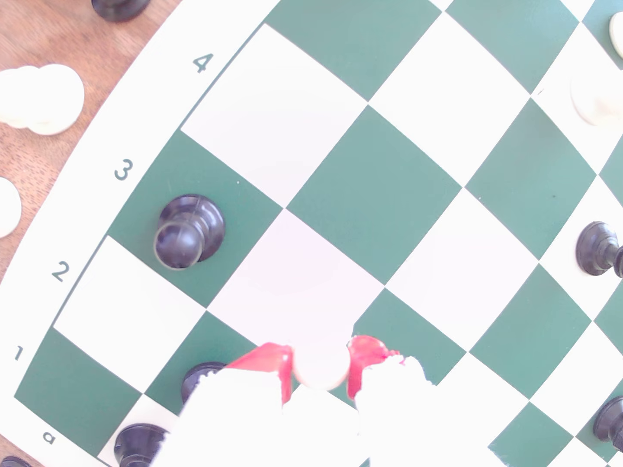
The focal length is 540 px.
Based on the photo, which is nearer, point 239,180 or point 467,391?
point 239,180

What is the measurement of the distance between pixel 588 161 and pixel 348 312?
3.58 inches

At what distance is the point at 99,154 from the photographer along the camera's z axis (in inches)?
5.35

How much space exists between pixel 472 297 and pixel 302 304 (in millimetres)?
51

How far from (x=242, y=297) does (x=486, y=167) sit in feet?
0.259

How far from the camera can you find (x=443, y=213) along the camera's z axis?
147mm

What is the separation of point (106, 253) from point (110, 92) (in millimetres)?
46

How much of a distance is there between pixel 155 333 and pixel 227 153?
0.056 m

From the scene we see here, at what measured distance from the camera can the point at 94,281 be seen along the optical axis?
14.4 centimetres

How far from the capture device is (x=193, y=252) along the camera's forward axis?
4.62 inches

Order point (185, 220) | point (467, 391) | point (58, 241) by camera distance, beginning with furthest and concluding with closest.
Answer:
point (467, 391) → point (58, 241) → point (185, 220)

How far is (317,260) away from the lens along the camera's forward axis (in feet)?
0.484

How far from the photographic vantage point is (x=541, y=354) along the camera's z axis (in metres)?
0.161

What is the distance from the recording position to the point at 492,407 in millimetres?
164

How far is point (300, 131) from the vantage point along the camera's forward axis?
0.140 metres

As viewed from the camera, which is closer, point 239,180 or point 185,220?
point 185,220

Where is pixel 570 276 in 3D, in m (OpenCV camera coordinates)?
(0.085, 0.014, 0.156)

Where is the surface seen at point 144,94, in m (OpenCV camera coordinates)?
(-0.045, -0.038, 0.134)

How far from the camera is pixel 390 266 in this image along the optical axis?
0.491 feet

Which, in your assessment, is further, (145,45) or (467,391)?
(467,391)

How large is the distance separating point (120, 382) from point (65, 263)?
4.1 cm

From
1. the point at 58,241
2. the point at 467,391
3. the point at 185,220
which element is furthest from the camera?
the point at 467,391

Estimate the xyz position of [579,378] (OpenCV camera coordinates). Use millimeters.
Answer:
(99, 53, 165)
